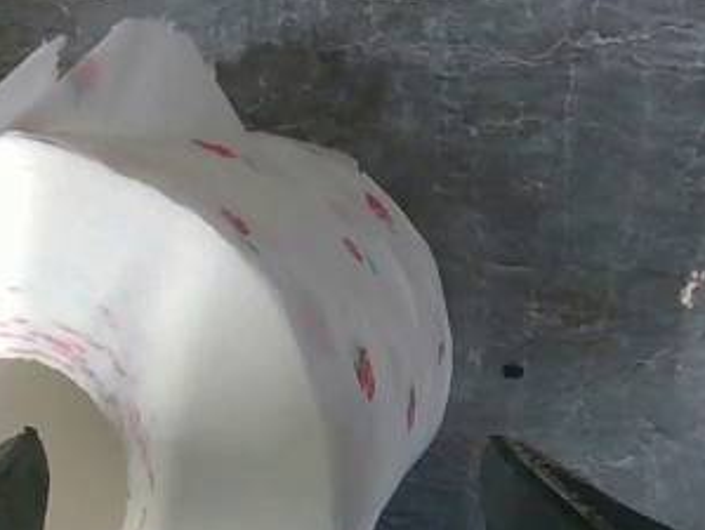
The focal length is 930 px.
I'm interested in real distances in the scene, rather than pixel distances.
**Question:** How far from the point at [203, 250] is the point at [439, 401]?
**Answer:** 4.5 inches.

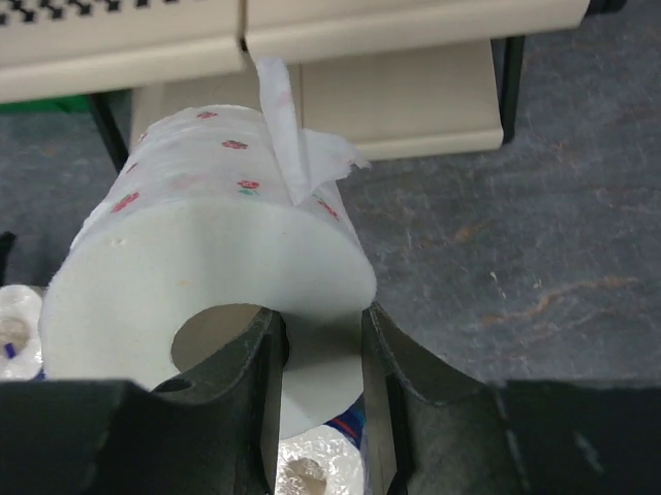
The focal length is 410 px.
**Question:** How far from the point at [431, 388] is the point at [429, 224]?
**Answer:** 16.5 inches.

